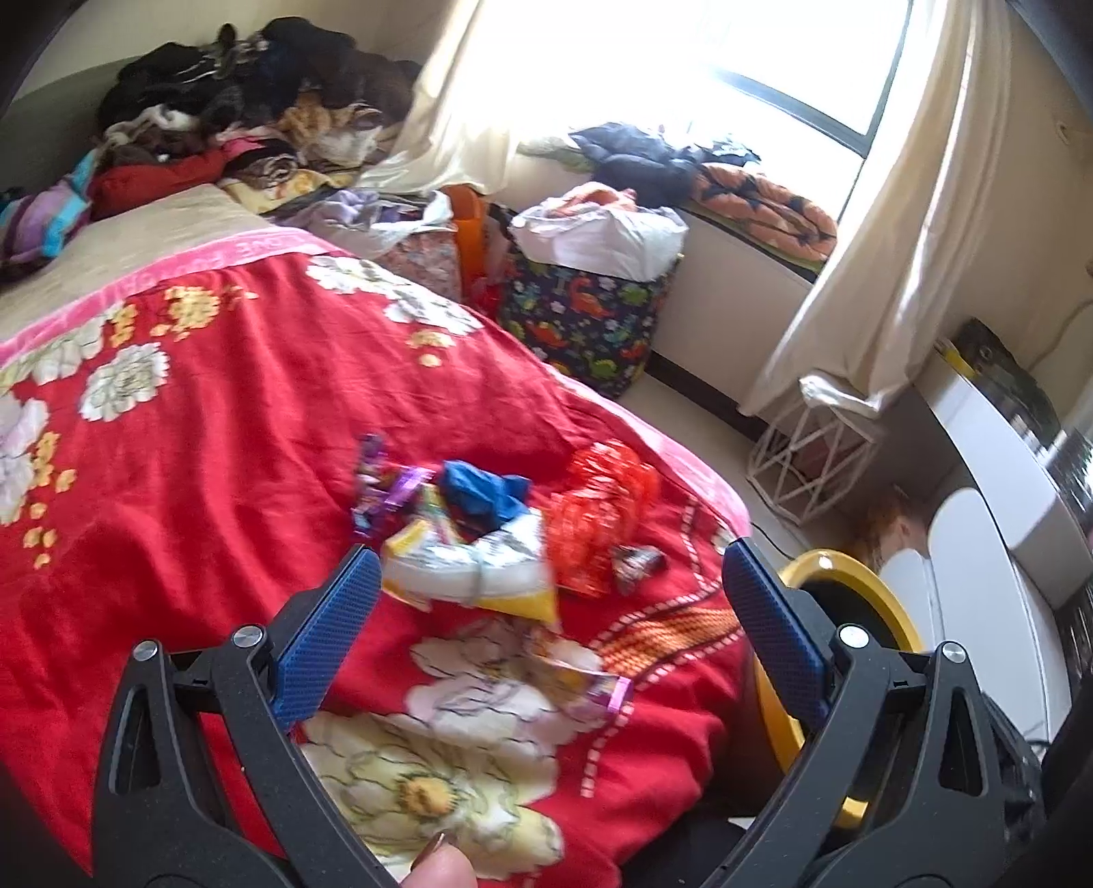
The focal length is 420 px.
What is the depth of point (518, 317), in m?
1.30
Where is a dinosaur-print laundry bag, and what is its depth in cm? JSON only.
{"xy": [589, 325], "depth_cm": 118.5}
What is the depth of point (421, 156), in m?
1.32
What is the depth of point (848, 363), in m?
1.08
